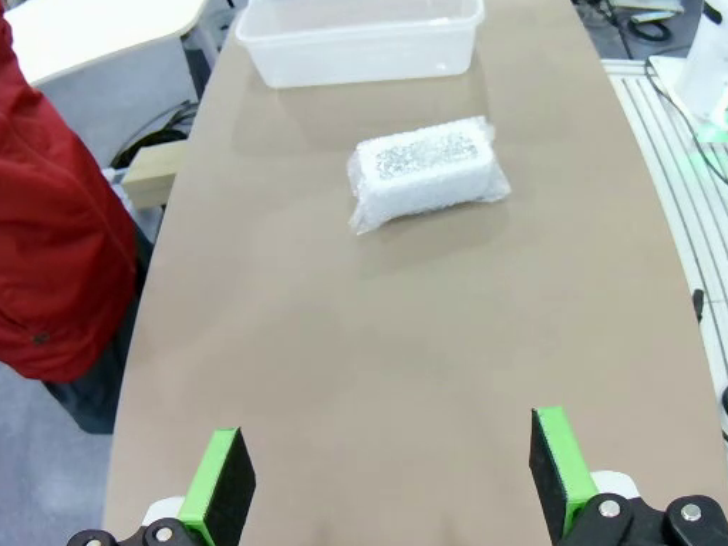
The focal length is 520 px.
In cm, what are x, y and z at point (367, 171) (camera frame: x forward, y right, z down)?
(52.7, 0.3, -10.5)

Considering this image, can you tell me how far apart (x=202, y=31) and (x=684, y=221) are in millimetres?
1172

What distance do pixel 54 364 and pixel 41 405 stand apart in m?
1.189

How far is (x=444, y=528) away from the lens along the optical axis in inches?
15.39

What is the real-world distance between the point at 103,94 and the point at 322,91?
2.250m

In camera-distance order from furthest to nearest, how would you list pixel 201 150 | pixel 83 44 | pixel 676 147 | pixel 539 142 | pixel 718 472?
pixel 83 44
pixel 676 147
pixel 201 150
pixel 539 142
pixel 718 472

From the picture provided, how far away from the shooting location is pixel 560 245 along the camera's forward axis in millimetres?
515

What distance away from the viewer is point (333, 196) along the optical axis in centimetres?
59.0

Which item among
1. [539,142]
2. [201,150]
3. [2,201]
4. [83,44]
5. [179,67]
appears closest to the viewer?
[2,201]

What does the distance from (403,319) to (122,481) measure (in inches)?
12.80

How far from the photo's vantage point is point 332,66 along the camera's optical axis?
65.9 cm

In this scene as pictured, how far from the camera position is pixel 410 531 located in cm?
39.4

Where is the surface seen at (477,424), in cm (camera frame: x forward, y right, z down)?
(43.4, 9.9, 13.3)

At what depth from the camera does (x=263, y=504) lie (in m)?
0.422

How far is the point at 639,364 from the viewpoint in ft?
1.432

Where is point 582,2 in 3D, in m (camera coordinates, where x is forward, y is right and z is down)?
(2.165, 1.067, -1.354)

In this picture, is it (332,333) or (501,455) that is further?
(332,333)

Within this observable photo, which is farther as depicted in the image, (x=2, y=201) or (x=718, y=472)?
(x=2, y=201)

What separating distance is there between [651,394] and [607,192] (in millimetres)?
240

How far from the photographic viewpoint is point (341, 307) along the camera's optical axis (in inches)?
20.21

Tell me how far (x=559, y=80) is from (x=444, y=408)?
483 millimetres

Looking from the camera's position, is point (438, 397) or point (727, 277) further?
point (727, 277)

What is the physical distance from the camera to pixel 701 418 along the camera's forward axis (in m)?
0.397
